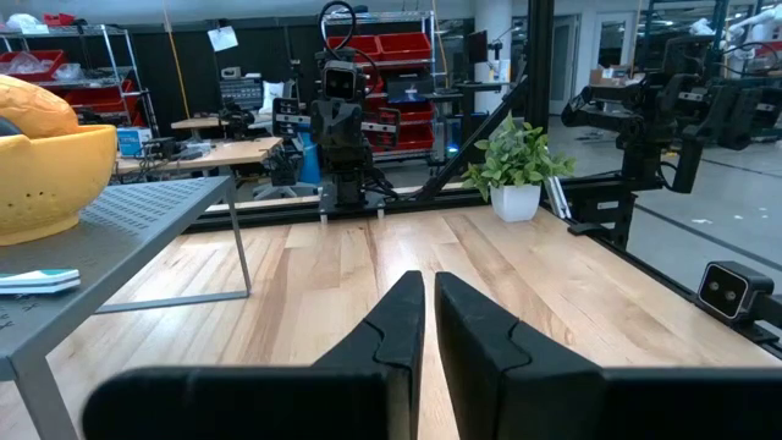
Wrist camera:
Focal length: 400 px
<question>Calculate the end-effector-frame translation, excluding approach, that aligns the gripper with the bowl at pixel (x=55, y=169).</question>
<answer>0.235 m to the left, then 0.001 m up</answer>
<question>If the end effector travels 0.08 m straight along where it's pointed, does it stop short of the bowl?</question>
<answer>yes</answer>
